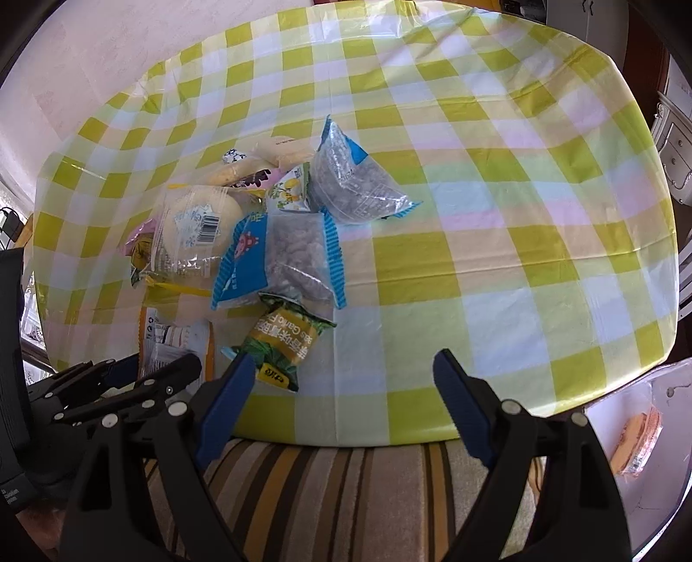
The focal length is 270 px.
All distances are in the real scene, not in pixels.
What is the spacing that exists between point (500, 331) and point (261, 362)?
152mm

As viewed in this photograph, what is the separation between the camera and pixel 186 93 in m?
0.35

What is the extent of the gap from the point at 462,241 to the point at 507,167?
120mm

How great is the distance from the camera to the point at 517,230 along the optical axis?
18.2cm

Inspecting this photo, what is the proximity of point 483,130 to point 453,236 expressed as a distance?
17.3 centimetres

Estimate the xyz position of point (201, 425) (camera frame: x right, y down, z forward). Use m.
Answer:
(-0.044, 0.043, 0.064)

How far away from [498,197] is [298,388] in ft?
0.73

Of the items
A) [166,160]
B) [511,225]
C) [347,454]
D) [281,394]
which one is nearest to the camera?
[347,454]

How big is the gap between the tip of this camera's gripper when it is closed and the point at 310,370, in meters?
0.04

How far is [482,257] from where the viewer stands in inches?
6.94

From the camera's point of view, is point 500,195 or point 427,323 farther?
point 500,195

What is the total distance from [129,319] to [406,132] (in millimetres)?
359

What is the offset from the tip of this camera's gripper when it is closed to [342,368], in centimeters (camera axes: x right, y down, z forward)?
(-0.3, 1.4, 2.8)

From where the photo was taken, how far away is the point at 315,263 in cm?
16.0

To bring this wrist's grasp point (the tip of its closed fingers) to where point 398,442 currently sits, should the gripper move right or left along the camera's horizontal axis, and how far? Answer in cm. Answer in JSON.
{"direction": "right", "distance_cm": 3.0}

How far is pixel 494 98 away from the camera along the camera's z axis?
252mm

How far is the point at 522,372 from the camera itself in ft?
0.44

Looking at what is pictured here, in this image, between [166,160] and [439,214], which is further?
[166,160]

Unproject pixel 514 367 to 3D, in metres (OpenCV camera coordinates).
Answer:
(0.107, 0.052, 0.138)

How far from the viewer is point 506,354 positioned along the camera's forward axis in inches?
5.61

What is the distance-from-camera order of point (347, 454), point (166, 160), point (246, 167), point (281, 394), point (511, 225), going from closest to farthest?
1. point (347, 454)
2. point (281, 394)
3. point (511, 225)
4. point (246, 167)
5. point (166, 160)

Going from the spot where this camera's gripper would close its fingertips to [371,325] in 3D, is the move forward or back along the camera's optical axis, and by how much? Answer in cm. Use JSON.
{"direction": "forward", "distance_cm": 3.7}

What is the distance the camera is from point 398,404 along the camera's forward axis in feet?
0.47

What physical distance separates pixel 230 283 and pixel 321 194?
0.289ft

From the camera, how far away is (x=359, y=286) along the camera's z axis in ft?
0.59

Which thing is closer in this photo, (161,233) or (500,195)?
(161,233)

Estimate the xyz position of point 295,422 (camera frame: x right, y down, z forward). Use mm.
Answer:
(-30, 84, 145)
